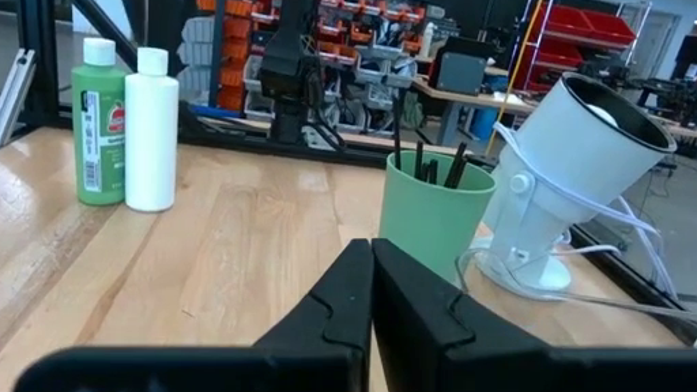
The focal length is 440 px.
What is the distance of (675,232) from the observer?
10.254 ft

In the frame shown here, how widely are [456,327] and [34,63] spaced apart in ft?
2.298

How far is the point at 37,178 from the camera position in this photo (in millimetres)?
469

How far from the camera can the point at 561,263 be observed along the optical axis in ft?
1.604

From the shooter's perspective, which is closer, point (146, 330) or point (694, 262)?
point (146, 330)

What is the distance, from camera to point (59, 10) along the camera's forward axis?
1.864 feet

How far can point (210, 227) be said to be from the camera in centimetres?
44.5

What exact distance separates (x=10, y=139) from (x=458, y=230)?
578mm

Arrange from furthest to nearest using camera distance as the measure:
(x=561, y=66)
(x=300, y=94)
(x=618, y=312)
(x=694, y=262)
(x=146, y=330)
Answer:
(x=561, y=66)
(x=694, y=262)
(x=300, y=94)
(x=618, y=312)
(x=146, y=330)

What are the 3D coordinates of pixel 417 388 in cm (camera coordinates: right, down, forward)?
(1.1, 3.0, 7.1)

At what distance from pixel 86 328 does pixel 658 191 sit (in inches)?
181.21

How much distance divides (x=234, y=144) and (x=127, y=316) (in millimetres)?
388

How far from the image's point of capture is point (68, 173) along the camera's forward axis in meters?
0.493

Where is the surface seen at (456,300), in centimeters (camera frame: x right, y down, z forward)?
(1.8, 1.7, 7.4)

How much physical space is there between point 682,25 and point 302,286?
5.936 metres

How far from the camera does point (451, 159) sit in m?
0.315

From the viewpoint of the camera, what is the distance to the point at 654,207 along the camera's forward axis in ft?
11.476

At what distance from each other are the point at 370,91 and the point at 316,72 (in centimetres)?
159.2

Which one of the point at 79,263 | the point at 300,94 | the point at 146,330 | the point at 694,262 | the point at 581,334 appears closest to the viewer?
the point at 146,330

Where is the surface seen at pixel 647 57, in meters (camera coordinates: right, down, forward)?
(3.198, -1.485, 4.848)

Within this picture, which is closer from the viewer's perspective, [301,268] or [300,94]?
[301,268]

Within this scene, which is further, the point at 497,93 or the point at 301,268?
the point at 497,93

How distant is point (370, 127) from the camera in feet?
7.526
